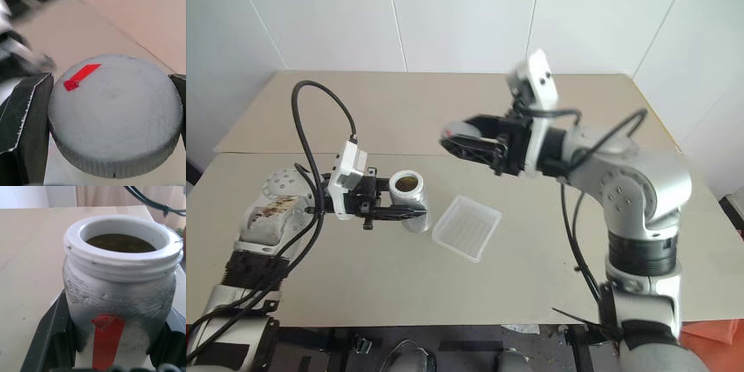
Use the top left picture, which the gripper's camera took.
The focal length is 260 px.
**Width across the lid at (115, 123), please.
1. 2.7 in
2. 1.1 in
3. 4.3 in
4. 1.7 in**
4

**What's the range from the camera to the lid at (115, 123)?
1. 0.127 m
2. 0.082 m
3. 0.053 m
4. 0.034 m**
2

